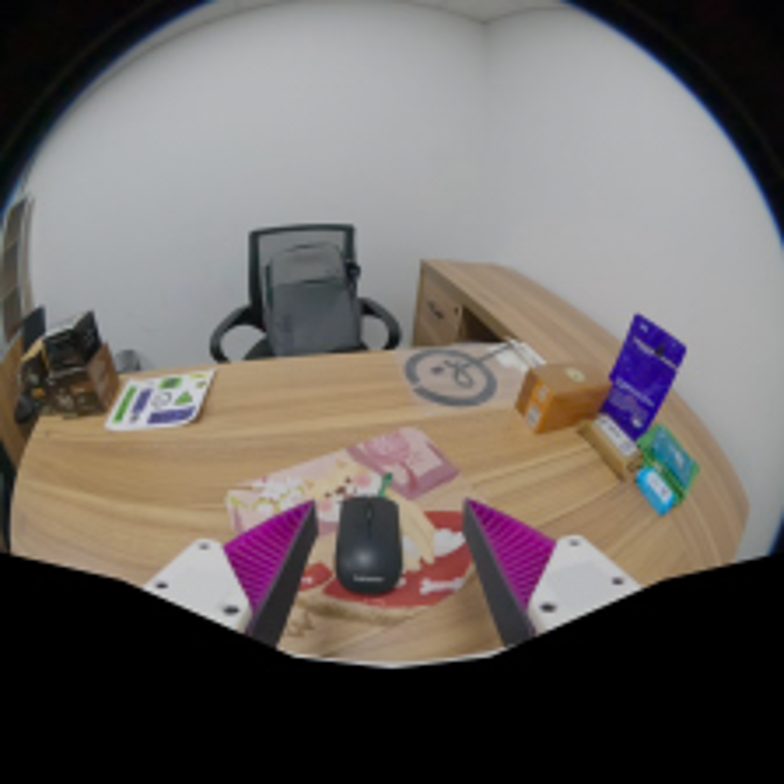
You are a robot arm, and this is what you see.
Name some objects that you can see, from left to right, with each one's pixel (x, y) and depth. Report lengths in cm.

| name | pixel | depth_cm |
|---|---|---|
| white sticker sheet | [159, 400] | 38.9 |
| black office chair | [302, 278] | 97.9 |
| gray backpack | [309, 295] | 98.5 |
| black computer mouse | [369, 551] | 23.0 |
| pink cartoon mouse pad | [432, 495] | 32.0 |
| small brown box | [554, 397] | 37.3 |
| brown cardboard box | [600, 432] | 38.4 |
| purple pouch | [649, 362] | 36.9 |

